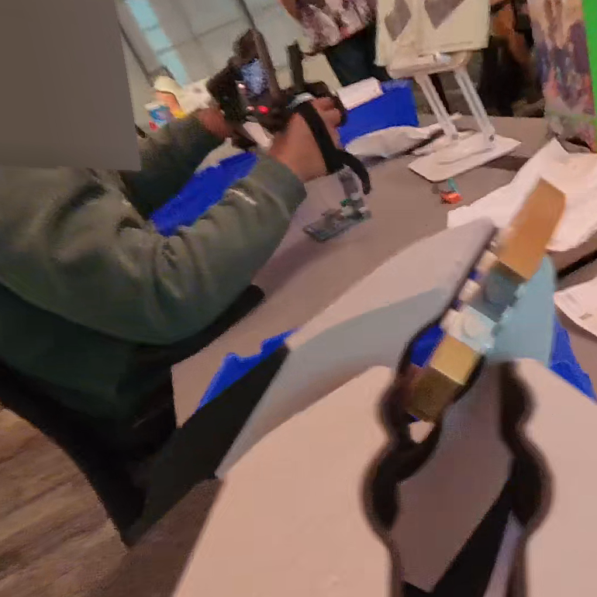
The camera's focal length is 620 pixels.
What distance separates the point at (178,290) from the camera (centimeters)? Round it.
84 centimeters
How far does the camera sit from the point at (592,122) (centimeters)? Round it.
80 centimeters
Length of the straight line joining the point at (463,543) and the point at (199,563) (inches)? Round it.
4 inches
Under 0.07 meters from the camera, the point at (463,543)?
Nope
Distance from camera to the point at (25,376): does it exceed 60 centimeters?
Yep
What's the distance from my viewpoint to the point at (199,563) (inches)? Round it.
3 inches
